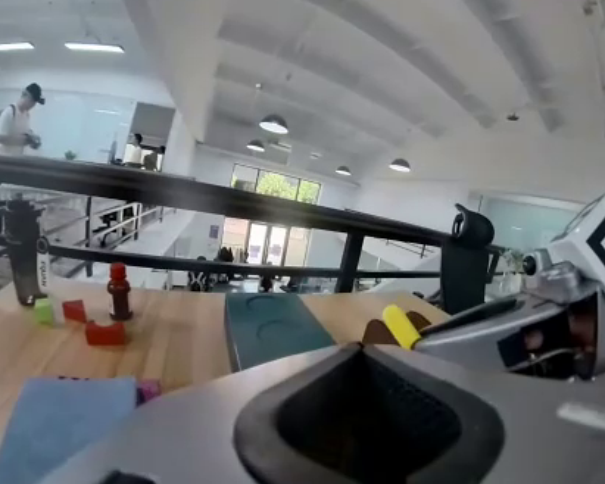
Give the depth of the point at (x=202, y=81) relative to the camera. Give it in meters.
From where the picture was taken, the point at (x=202, y=81) is about 3.74 m away.
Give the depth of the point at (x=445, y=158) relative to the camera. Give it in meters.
From where the picture was taken, the point at (x=445, y=158) is about 4.67 m away.
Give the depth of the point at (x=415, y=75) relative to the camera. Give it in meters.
From where the picture was taken, the point at (x=415, y=75) is about 3.09 m away.
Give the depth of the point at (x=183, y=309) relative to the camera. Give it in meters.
From where the picture was taken, the point at (x=183, y=309) is about 0.47 m away.
